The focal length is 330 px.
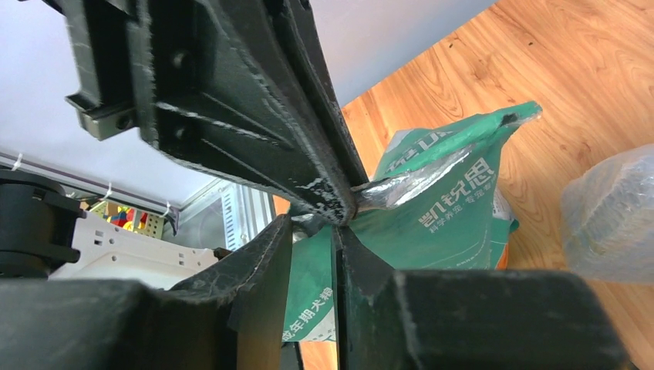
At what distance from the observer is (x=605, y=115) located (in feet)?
1.279

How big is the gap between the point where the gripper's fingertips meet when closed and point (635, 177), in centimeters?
20.6

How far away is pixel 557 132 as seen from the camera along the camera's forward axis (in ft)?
1.354

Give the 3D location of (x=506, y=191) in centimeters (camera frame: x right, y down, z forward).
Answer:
(23.5, 1.1, 42.4)

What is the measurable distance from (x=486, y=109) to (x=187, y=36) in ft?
1.536

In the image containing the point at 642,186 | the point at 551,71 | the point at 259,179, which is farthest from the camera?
the point at 551,71

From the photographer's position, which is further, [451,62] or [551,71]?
[451,62]

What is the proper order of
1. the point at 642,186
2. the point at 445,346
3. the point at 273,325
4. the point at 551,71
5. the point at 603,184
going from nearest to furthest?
1. the point at 445,346
2. the point at 273,325
3. the point at 642,186
4. the point at 603,184
5. the point at 551,71

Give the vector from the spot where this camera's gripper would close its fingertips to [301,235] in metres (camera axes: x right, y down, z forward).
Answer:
(-0.004, 0.005, -0.004)

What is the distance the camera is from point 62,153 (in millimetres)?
614

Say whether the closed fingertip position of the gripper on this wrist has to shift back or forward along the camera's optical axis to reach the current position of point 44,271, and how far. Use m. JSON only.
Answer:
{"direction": "forward", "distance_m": 0.131}

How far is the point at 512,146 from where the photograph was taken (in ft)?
1.440

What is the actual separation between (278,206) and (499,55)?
453mm

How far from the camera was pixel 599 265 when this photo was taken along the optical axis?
29.9 cm

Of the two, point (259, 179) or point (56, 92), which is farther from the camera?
point (56, 92)

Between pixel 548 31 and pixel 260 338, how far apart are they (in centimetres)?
56.4

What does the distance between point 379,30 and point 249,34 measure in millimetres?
533

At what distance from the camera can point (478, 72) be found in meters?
0.504

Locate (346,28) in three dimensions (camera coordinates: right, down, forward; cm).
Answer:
(3.8, -25.7, 55.0)

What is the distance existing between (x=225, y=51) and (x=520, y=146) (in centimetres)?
43.7

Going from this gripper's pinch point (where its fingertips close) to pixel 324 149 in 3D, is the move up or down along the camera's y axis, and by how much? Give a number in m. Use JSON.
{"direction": "up", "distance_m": 0.030}

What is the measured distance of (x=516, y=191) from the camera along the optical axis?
41.6 cm

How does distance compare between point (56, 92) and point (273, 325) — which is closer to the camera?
point (273, 325)

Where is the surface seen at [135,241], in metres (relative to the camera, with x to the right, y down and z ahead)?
(-0.214, 0.067, 0.373)

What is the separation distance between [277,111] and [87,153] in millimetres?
687

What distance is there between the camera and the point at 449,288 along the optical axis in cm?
3.3

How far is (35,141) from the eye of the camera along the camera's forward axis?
0.578 meters
